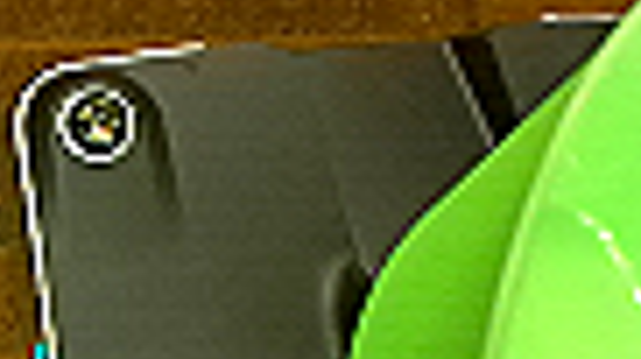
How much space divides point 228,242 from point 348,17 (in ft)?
1.718

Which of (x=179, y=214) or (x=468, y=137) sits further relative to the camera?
(x=468, y=137)

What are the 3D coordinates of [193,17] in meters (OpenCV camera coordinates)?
(-0.162, -0.207, 0.806)

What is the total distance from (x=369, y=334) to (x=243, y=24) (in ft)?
2.394

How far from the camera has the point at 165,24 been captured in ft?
2.587

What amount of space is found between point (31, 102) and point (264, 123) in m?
0.170

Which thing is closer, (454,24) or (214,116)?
(214,116)

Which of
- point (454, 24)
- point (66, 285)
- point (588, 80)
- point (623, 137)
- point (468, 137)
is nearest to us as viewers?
point (588, 80)

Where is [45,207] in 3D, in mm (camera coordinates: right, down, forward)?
(-188, 19, 421)

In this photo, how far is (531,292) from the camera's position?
0.173 meters

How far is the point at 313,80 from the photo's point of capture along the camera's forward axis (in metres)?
0.529

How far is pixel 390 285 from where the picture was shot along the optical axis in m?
0.149

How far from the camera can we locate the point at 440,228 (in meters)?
0.140

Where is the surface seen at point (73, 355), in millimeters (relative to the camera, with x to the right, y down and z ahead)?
(-160, 115, 400)

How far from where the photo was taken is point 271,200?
47.5 centimetres

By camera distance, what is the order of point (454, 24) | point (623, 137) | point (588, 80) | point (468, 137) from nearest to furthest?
point (588, 80) → point (623, 137) → point (468, 137) → point (454, 24)

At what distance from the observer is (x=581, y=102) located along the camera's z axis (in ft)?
0.383

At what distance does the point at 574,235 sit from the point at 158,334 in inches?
12.27

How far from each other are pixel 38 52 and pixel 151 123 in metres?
0.348

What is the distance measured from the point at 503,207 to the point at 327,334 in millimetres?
353

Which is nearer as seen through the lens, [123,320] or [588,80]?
[588,80]

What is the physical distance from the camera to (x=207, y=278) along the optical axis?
44.1 centimetres

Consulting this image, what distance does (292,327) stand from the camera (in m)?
0.448
